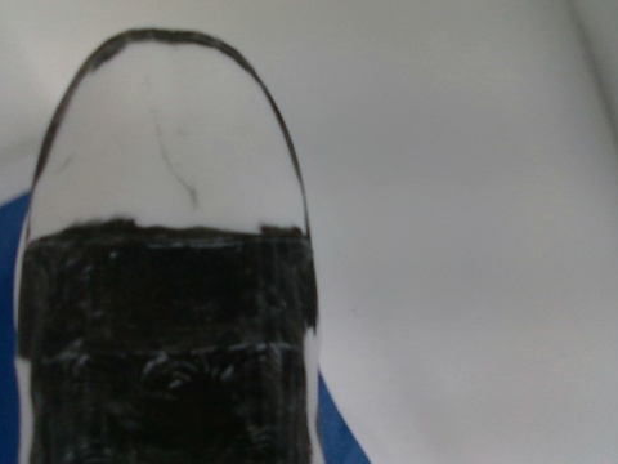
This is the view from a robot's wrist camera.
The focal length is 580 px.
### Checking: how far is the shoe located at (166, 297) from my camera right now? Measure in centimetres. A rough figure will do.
~8 centimetres

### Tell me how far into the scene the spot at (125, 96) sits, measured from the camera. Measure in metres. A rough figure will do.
~0.11 metres

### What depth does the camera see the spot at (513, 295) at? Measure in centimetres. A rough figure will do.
~24 centimetres

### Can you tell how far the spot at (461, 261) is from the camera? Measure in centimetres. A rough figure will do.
~23 centimetres

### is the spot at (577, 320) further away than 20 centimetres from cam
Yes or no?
yes

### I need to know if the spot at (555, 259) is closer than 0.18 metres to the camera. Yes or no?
no

